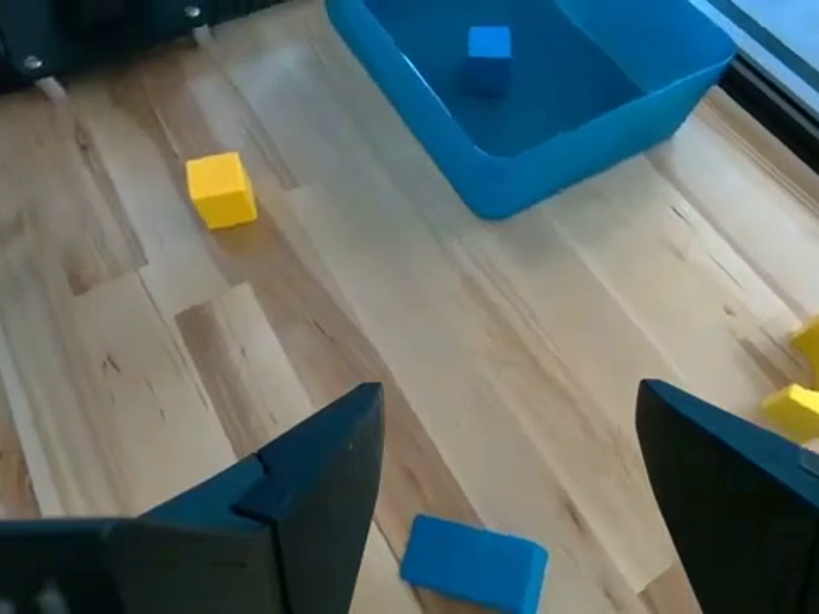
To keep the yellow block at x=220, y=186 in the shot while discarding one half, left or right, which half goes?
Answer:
right
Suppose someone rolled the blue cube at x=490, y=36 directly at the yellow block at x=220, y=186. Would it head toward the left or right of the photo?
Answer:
left
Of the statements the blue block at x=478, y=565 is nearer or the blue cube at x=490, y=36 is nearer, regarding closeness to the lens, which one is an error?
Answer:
the blue cube is nearer
